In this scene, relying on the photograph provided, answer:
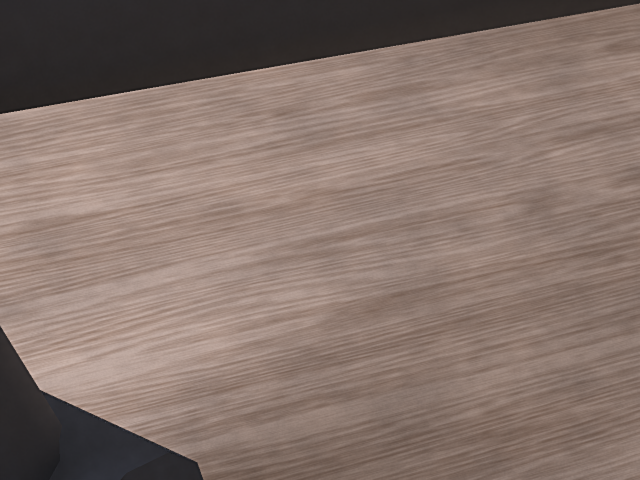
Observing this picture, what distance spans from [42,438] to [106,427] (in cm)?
3.6

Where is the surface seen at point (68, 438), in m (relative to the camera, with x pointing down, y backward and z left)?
(0.058, -0.399, 0.074)

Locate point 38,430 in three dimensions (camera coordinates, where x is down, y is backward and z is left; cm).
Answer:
(5.2, -37.5, 7.8)

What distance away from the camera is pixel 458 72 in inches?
33.19

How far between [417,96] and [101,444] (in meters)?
0.462

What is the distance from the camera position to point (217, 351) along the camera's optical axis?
0.639 metres

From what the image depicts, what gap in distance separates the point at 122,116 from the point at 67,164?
0.184 ft

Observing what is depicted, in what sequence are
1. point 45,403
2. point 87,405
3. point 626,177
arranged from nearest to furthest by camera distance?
1. point 45,403
2. point 87,405
3. point 626,177

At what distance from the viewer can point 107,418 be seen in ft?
1.980

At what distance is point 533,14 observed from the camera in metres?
0.368

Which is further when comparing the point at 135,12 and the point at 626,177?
the point at 626,177

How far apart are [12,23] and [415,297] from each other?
0.426 metres

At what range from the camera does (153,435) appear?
1.953 ft

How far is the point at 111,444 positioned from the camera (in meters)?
0.401

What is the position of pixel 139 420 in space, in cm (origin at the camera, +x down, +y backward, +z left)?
(8.0, -60.3, 8.0)

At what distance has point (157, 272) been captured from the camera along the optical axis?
68.6 cm

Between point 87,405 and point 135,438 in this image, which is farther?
point 87,405

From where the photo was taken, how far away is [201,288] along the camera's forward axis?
2.216ft

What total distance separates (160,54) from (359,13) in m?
0.053

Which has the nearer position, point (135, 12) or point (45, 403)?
point (135, 12)

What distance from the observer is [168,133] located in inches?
31.00

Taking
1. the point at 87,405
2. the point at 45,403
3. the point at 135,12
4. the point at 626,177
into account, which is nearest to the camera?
the point at 135,12

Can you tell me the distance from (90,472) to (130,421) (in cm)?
21.7
